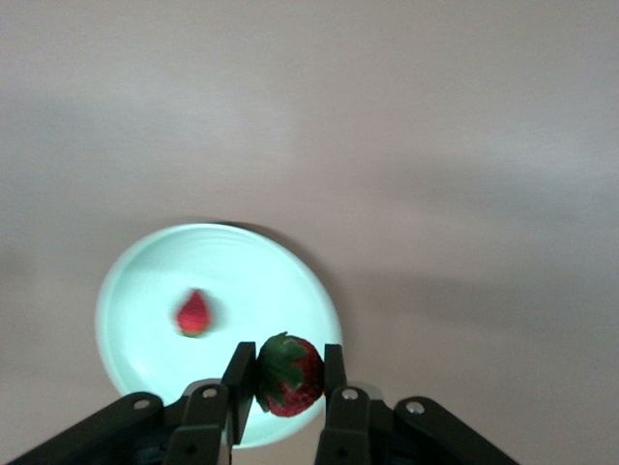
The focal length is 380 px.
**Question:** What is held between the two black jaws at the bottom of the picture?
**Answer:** It is a red strawberry with green leaves.

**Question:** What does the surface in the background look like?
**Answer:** It is a plain, smooth, greyish-beige surface with soft reflections.

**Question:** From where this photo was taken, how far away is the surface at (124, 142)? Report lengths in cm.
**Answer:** 30.1

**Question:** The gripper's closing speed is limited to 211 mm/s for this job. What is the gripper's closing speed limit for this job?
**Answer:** The closing speed limit is 211 mm/s.

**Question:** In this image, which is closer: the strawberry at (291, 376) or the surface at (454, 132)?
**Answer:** strawberry at (291, 376)

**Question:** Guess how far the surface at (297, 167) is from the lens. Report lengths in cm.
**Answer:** 29.3

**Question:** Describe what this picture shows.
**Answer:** A black gripper holds a strawberry over a round pale green plate that has another strawberry on it, on a plain greyish surface.

